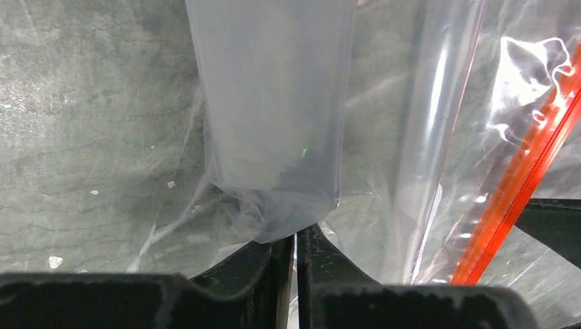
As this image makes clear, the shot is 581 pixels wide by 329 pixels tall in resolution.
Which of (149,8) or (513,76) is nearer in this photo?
(149,8)

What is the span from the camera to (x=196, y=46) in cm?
10.2

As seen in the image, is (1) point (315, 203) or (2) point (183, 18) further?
(1) point (315, 203)

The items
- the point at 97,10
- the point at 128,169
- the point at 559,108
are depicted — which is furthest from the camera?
the point at 559,108

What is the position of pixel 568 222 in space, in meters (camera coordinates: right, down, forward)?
(0.135, 0.028, 0.167)

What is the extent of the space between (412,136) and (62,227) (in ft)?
0.436

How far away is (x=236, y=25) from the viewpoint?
0.336 feet

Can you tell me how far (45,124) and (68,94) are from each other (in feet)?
0.036

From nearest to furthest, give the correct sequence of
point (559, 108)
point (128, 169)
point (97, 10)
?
point (97, 10)
point (128, 169)
point (559, 108)

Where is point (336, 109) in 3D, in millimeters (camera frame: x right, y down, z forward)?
(17, -19, 128)

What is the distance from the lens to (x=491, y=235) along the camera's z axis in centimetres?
20.9

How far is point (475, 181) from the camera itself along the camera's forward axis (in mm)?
183

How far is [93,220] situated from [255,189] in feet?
0.181

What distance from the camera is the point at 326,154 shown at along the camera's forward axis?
0.139 meters

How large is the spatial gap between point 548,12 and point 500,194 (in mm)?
100

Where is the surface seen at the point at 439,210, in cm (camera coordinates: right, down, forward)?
(7.9, 2.5, 18.7)

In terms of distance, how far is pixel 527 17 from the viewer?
132mm

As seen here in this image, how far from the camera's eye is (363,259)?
0.190 metres

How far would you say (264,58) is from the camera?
11.0 centimetres

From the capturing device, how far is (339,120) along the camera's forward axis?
0.132 metres

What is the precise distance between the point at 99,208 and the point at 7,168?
0.027 m

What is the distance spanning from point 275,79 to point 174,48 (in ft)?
0.103
